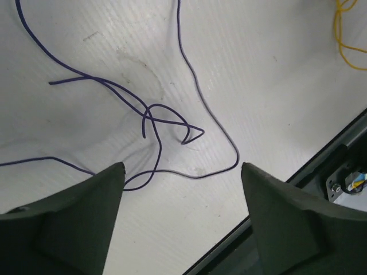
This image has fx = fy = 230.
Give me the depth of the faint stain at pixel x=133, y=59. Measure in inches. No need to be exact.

6 in

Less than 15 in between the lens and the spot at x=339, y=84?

Yes

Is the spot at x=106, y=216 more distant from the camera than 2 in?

Yes

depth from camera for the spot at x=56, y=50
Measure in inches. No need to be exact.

5 in

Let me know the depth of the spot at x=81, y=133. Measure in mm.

158 mm

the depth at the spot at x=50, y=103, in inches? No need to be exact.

6 in

